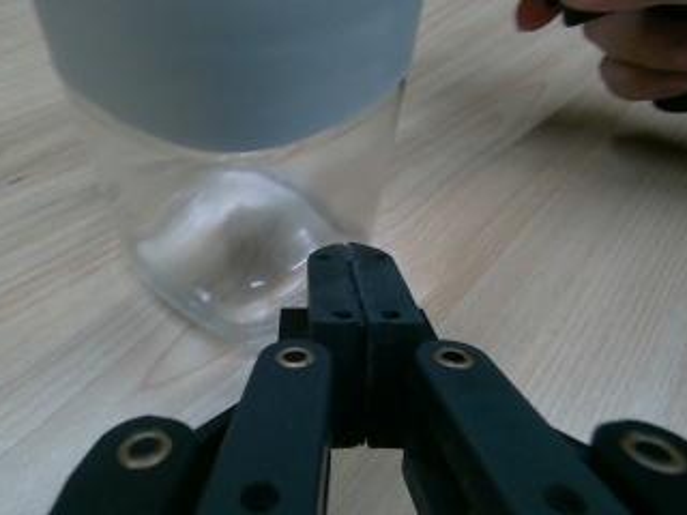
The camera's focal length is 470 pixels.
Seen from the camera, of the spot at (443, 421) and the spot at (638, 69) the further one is the spot at (638, 69).
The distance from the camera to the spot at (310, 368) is seven centimetres.
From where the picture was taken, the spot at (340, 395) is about eight centimetres away.
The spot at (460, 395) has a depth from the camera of six centimetres.
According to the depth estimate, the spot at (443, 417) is six centimetres from the camera.
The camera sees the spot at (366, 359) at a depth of eight centimetres.
